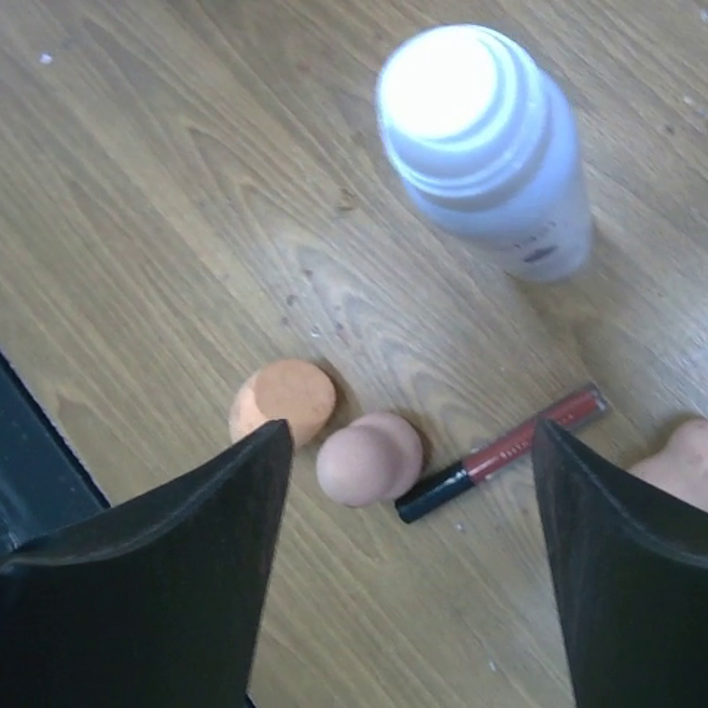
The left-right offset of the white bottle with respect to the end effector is 0.6 in right.
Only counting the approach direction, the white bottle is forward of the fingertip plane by 0.7 in.
